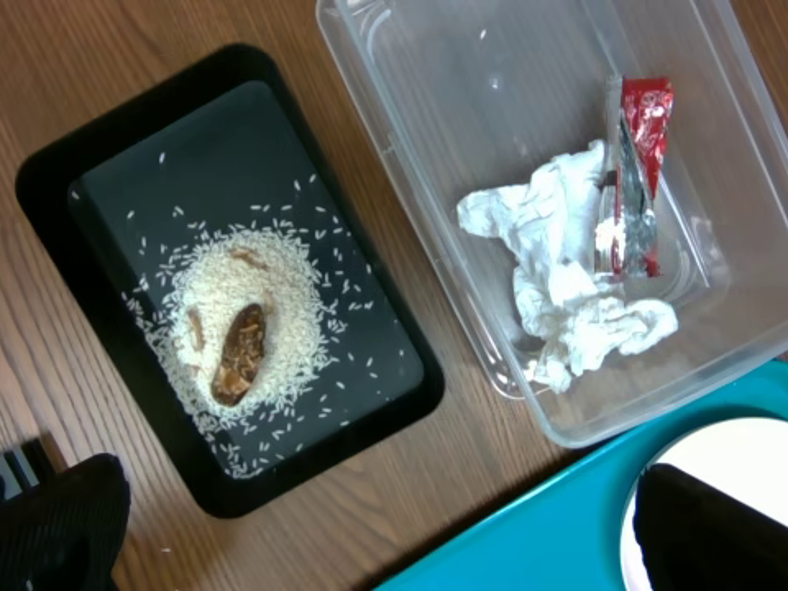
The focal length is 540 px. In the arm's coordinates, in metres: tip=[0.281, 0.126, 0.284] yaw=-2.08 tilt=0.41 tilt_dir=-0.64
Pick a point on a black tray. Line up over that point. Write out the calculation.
Black tray: at (206, 148)
Going straight down, the gripper lands at: (359, 323)
Gap right in the image ≈ -0.108 m
Gap up in the image ≈ 0.123 m
Image right, in the arm's axes = (cos(yaw), sin(yaw)) = (cos(-2.08), sin(-2.08)) = (-0.487, -0.873)
Image up, in the arm's axes = (-sin(yaw), cos(yaw)) = (0.873, -0.487)
Move = gap right · image right + gap up · image up = -0.108 · (-0.487, -0.873) + 0.123 · (0.873, -0.487) = (0.160, 0.034) m
Goal = tip + move = (0.281, 0.126) + (0.160, 0.034) = (0.441, 0.160) m
Distance to move = √(0.160² + 0.034²) = 0.164 m
Lined up already (within 0.02 m)? 0.164 ≥ 0.02, so no
